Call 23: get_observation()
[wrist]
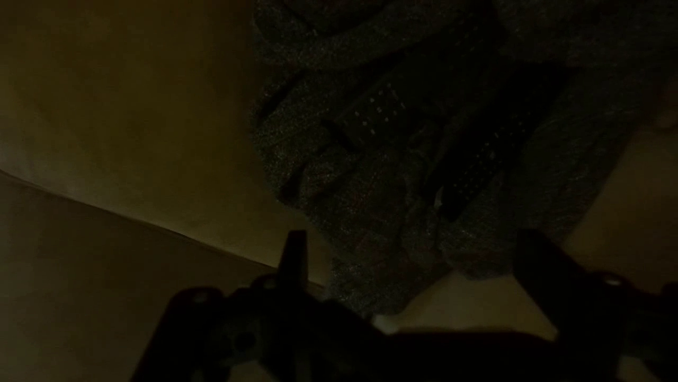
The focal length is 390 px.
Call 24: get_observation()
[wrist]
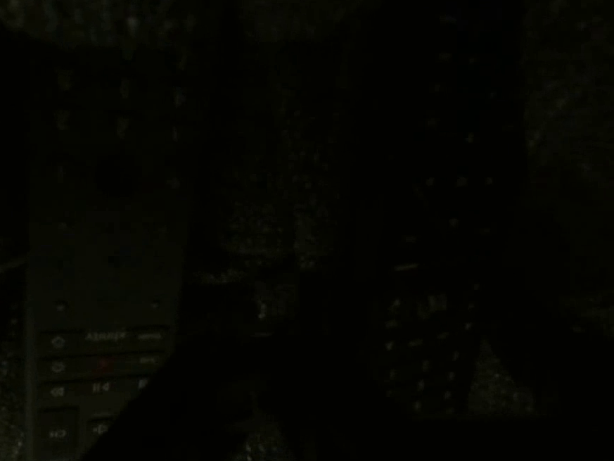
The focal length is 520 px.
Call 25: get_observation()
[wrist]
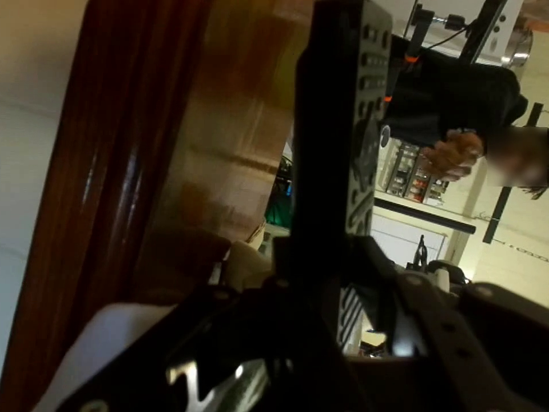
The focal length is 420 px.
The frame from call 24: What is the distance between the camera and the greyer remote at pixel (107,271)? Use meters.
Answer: 0.146 m.
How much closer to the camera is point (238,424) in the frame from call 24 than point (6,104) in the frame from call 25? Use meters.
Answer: 0.114 m.
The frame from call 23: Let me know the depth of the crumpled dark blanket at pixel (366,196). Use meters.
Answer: 0.381 m.
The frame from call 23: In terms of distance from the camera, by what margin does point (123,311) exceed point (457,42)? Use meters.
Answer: 0.223 m.
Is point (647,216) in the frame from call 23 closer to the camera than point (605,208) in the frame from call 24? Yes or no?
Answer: No.
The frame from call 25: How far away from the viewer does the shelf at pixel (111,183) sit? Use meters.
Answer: 0.148 m.
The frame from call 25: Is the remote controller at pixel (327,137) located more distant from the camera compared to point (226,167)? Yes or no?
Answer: No.
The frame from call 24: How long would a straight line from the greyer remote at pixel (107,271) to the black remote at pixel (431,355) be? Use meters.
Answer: 0.098 m.
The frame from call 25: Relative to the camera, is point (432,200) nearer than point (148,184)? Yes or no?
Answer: No.
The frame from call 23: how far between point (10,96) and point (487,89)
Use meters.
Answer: 0.489 m.
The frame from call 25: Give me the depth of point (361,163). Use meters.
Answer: 0.159 m.
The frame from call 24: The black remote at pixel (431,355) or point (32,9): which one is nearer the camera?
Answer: Point (32,9).
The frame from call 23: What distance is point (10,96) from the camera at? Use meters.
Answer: 0.416 m.
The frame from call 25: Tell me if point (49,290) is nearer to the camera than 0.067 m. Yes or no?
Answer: No.
